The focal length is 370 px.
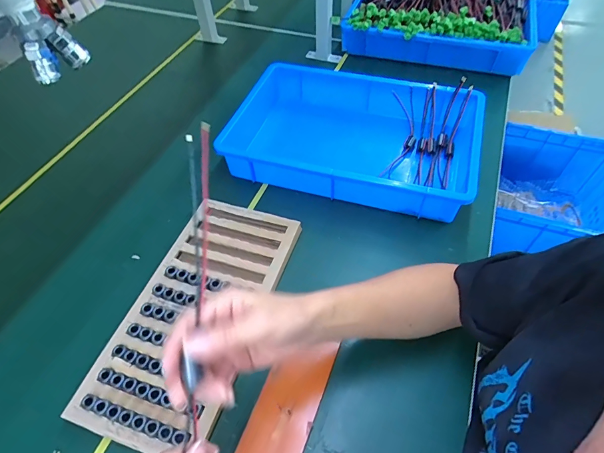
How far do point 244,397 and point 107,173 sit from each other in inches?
19.18

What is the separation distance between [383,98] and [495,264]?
423 mm

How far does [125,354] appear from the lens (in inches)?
18.56

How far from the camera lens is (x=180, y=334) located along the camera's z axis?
12.05 inches

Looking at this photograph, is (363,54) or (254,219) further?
(363,54)

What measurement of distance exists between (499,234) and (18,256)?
3.558ft

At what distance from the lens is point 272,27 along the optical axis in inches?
38.45

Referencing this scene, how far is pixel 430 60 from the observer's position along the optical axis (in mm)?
855

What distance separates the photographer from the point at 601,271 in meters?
0.28

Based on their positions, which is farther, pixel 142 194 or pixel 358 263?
pixel 142 194

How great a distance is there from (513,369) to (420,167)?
43.2 centimetres

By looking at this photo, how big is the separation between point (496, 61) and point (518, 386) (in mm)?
754

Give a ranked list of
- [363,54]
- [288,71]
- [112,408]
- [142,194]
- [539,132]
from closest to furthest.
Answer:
[112,408], [142,194], [288,71], [363,54], [539,132]

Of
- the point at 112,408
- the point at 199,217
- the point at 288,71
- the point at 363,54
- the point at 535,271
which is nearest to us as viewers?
the point at 535,271

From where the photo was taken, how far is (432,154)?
2.292 ft

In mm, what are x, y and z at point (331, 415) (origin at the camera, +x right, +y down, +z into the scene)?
(36, 229, 449)

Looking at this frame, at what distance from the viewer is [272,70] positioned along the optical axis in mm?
748

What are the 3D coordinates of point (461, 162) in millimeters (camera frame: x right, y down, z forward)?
(283, -114, 666)

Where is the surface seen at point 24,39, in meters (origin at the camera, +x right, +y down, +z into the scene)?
(-0.248, -0.167, 0.341)

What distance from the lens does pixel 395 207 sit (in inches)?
24.29

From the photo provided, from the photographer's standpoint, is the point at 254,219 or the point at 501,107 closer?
the point at 254,219

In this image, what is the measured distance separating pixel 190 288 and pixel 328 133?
37.7cm

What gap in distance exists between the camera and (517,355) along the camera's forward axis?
1.101 ft
